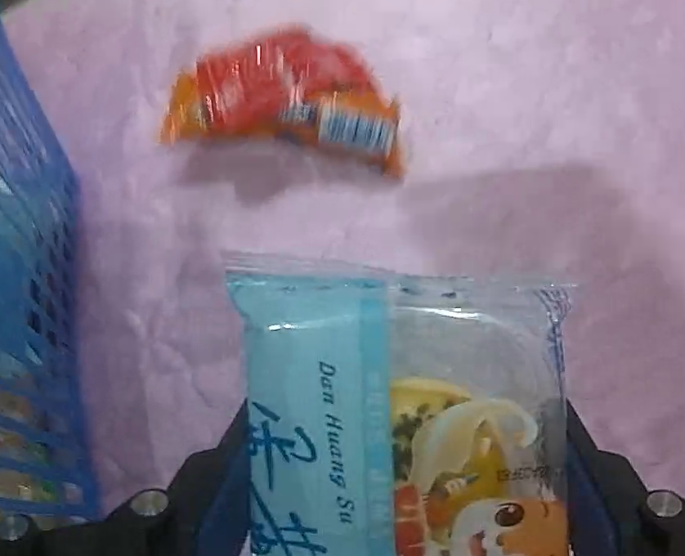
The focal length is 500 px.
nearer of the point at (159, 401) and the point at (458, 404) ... point at (458, 404)
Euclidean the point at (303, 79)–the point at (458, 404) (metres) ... 0.144
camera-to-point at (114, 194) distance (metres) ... 0.206
